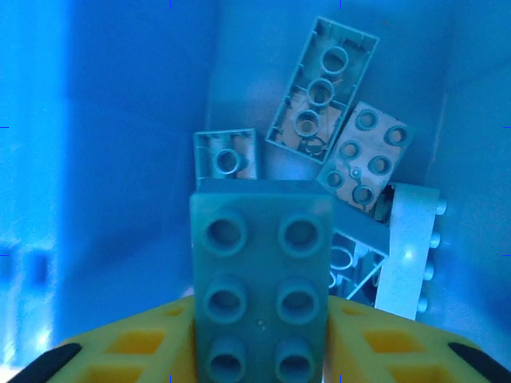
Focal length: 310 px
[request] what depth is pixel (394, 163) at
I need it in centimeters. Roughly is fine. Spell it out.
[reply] Fifteen centimetres
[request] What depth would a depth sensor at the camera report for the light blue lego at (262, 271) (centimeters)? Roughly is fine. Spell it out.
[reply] Seven centimetres
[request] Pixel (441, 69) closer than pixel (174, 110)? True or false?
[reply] False
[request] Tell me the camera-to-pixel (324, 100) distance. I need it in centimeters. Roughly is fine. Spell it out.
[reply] Sixteen centimetres
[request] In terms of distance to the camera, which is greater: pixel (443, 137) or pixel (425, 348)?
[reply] Pixel (443, 137)
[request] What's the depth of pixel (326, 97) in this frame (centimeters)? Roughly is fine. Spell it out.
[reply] Sixteen centimetres
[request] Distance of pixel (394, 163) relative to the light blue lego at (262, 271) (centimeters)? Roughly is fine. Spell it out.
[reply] Ten centimetres
